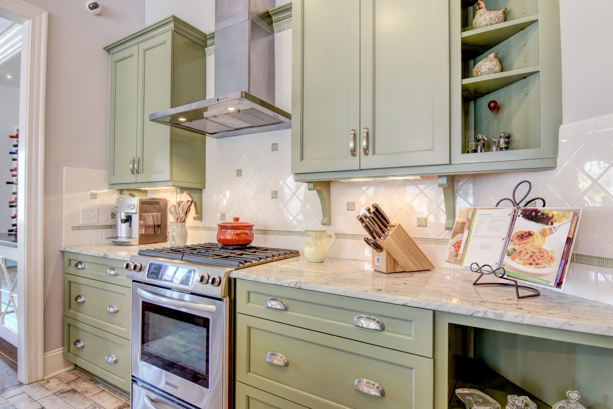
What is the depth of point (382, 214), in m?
1.584
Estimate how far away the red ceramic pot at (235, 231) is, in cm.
203.1
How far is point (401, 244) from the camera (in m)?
1.521
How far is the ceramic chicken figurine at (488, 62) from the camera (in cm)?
137.8
